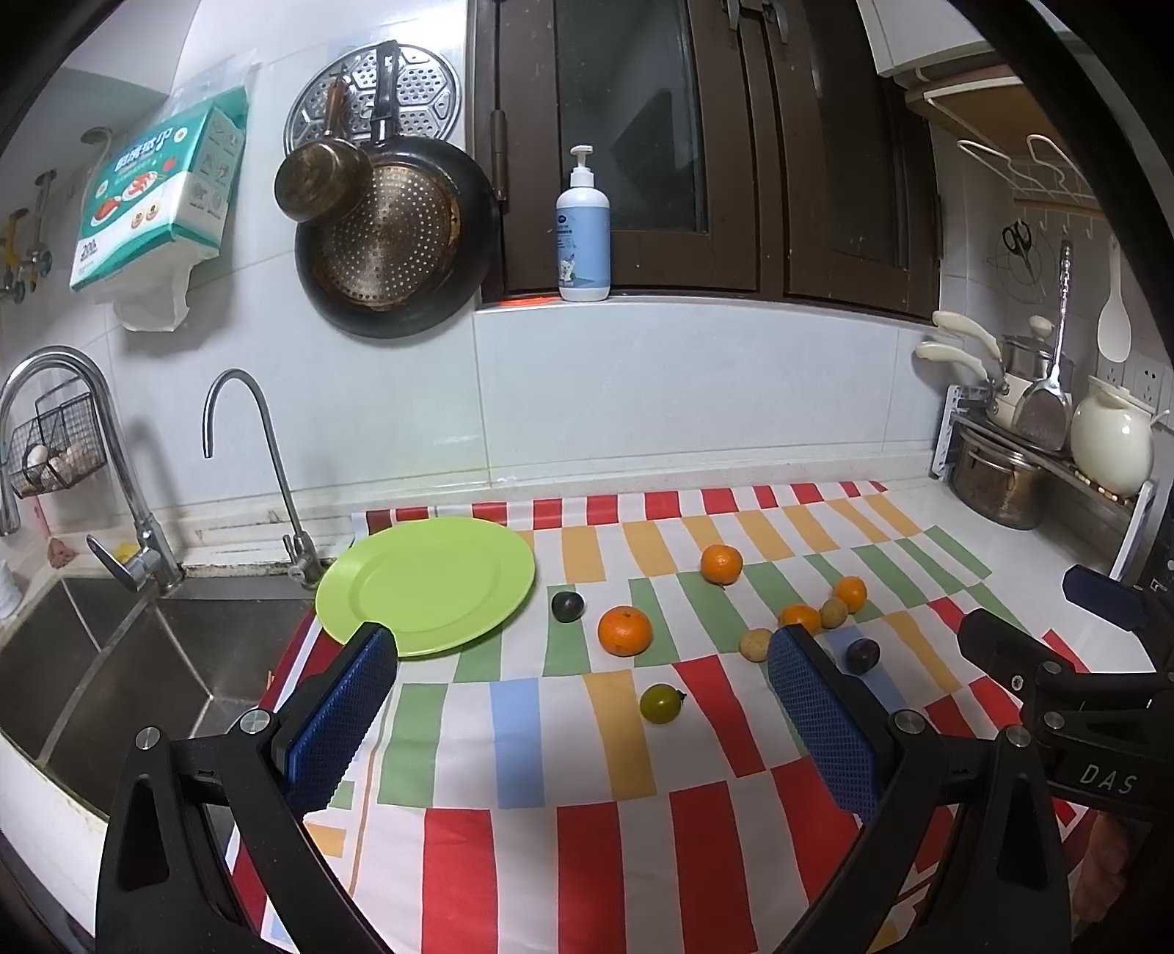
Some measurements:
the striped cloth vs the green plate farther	the green plate
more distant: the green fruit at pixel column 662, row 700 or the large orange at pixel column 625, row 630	the large orange
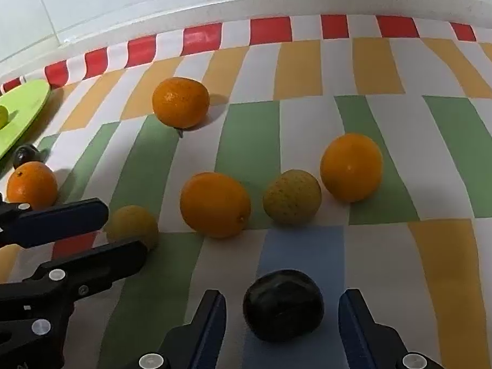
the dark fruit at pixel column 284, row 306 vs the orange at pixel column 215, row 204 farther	the orange
